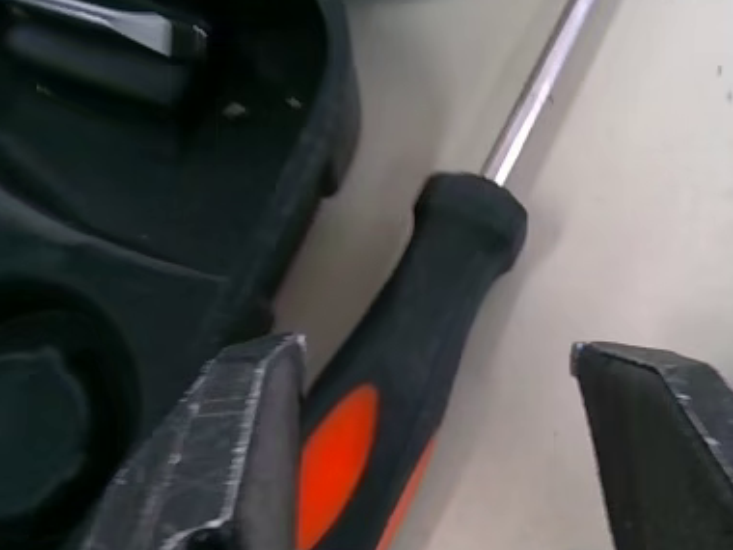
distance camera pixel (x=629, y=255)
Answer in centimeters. Estimated at 15.0 centimeters.
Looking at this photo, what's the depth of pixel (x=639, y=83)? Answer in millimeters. Approximately 163 millimeters.
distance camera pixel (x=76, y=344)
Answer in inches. It's roughly 5.4 inches from the lens.
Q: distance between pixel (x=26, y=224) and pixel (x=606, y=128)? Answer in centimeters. About 11.7 centimeters apart.
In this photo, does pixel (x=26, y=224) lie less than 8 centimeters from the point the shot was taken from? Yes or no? no
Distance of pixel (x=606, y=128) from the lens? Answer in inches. Looks like 6.3 inches.
